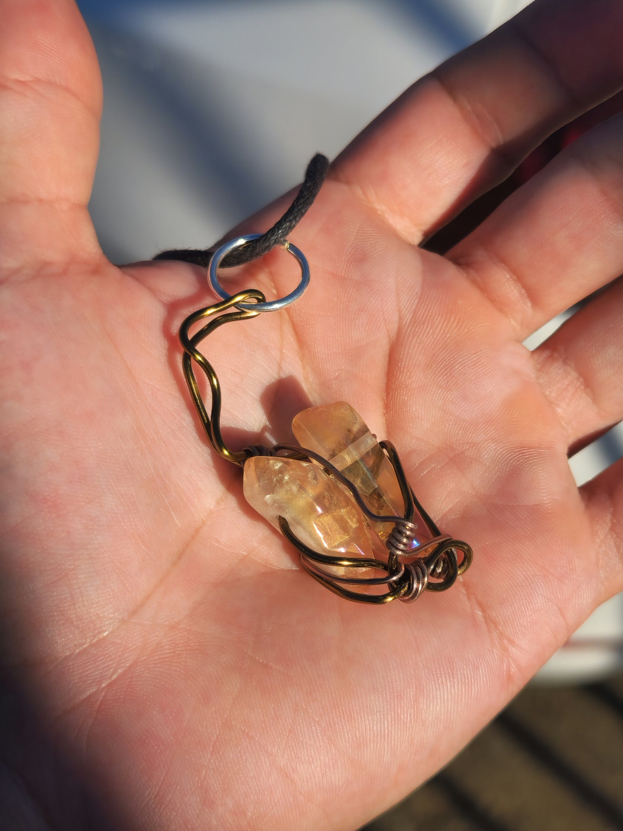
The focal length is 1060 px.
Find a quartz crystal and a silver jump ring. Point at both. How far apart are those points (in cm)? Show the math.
Quartz crystal: at (355, 459), depth ≈ 16.9 cm
Silver jump ring: at (272, 302), depth ≈ 16.5 cm
Offset in the image plane ≈ 2.8 cm
Depth offset = 16.9 - 16.5 = 0.4 cm
Total distance = √(offset in the image plane² + depth offset²) = √(2.8² + 0.4²) = 2.8 cm
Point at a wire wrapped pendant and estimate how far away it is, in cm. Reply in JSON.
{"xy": [329, 478], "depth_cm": 16.8}
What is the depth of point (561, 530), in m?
0.178
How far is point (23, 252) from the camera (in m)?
0.158
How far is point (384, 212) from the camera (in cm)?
20.0
